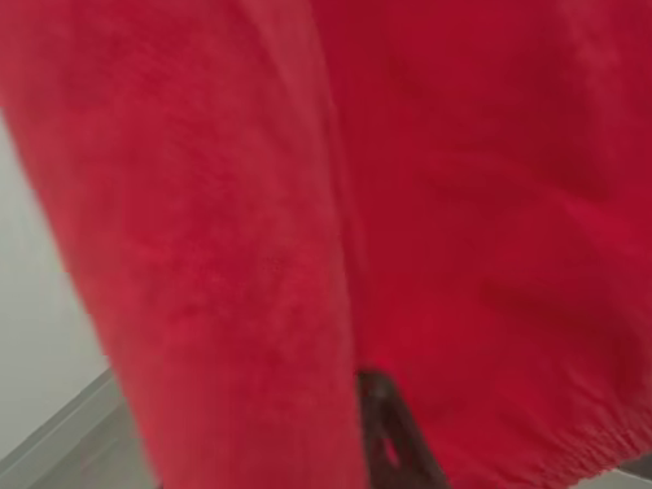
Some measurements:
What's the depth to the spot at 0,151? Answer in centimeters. 63.5 cm
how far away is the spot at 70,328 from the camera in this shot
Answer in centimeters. 70.9 cm
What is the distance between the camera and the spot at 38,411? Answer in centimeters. 68.5 cm
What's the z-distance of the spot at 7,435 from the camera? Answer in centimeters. 65.9 cm
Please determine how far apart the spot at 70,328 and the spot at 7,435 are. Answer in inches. 5.3 in
